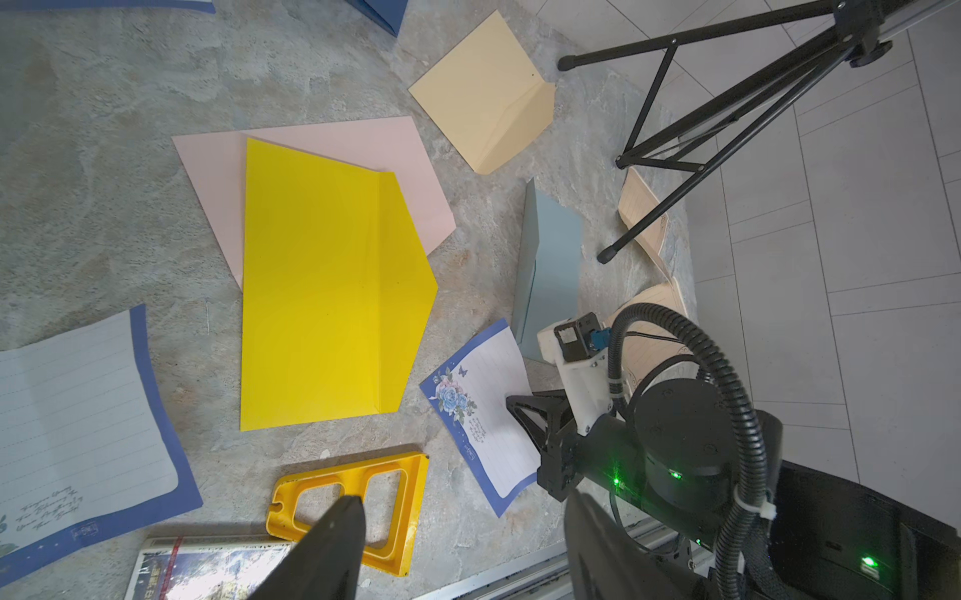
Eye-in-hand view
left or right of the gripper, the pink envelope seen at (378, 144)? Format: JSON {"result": "left"}
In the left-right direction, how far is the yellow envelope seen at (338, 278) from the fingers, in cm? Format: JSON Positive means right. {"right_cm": -11.6}
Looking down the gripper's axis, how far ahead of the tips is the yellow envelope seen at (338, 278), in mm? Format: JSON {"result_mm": 225}
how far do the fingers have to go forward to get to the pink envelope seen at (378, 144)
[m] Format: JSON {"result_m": 0.320}
